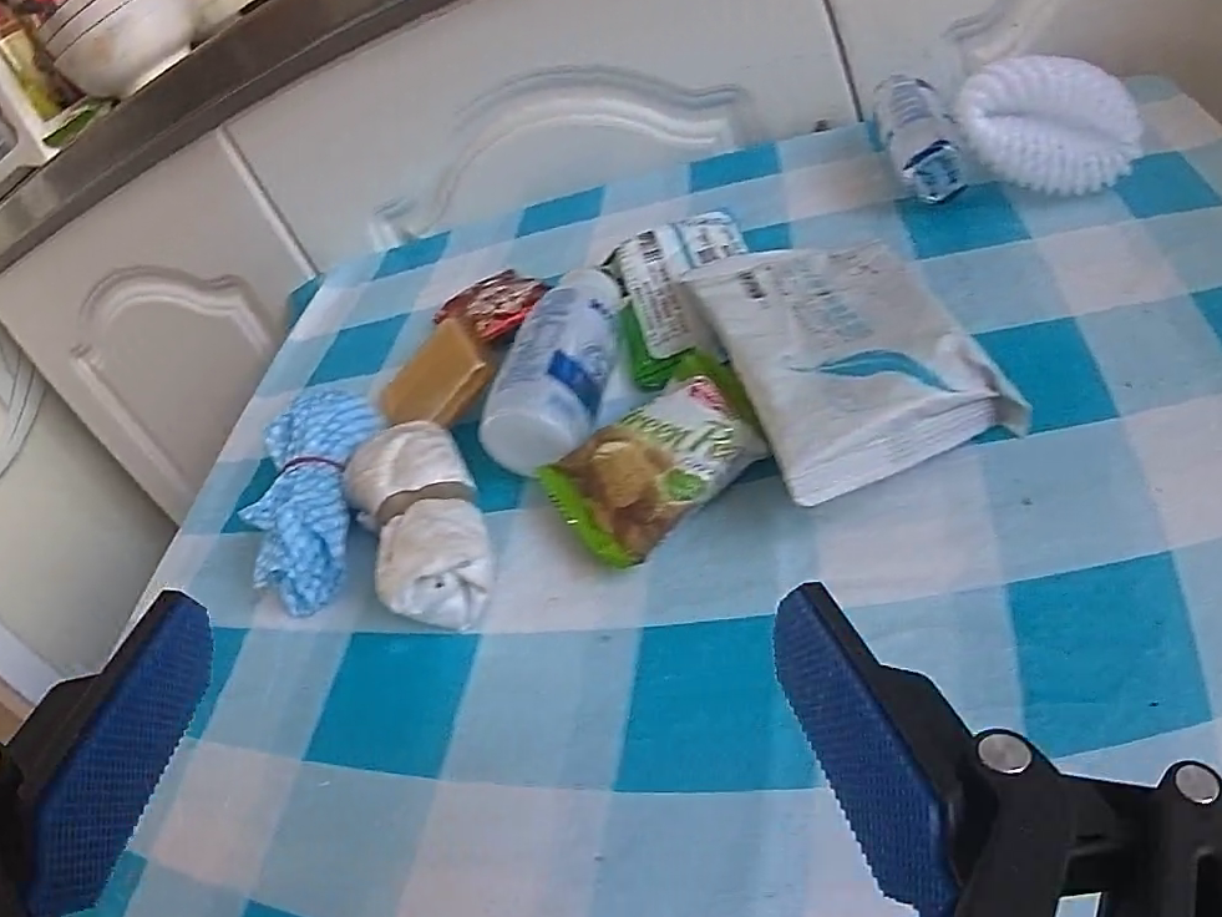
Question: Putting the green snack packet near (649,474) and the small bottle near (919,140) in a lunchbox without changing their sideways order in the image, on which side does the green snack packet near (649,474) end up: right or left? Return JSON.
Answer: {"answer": "left"}

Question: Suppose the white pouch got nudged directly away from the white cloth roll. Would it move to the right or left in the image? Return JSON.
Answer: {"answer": "right"}

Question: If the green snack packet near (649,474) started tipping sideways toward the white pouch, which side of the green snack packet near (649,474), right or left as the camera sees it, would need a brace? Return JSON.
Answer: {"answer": "right"}

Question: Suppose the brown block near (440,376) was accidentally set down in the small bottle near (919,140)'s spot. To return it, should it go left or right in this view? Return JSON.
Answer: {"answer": "left"}

